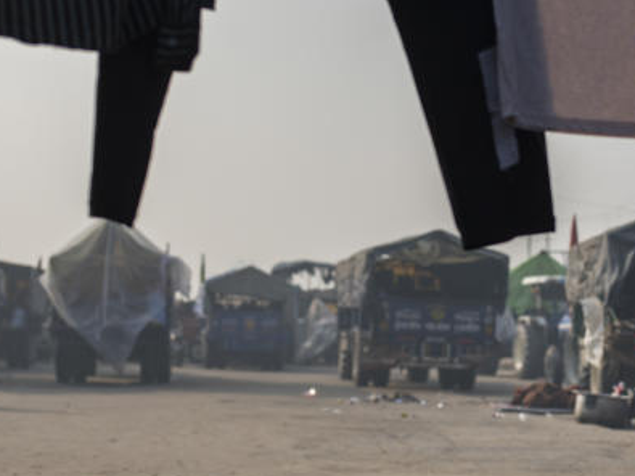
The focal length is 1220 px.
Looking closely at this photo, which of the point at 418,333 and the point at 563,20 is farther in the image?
the point at 418,333

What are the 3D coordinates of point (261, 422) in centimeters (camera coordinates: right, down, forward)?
(-73, 247, 1653)

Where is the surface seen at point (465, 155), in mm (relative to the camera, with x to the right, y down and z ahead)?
(539, -302, 4406)

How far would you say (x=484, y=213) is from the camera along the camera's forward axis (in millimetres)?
4393

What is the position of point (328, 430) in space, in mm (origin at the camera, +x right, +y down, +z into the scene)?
(154, 2413, 15403)

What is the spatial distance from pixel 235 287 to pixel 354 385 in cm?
1954

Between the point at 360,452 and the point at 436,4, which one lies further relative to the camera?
the point at 360,452

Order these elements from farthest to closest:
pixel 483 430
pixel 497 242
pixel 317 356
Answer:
1. pixel 317 356
2. pixel 483 430
3. pixel 497 242

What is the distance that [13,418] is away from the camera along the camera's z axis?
16.8 meters

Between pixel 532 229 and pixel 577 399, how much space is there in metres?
13.0

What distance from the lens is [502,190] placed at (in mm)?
4416

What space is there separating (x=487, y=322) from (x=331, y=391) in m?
3.44

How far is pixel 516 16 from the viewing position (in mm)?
4318

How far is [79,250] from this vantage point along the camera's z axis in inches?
1033

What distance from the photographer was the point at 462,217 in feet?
14.5

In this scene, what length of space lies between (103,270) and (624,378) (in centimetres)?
1146

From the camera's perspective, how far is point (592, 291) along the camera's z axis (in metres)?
21.4

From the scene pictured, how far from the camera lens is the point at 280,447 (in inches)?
519

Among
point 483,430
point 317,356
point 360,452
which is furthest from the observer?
point 317,356

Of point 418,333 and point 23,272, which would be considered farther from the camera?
point 23,272

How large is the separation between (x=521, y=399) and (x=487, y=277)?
717 cm

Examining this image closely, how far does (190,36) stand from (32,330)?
3119 cm

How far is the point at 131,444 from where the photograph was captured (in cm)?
1337
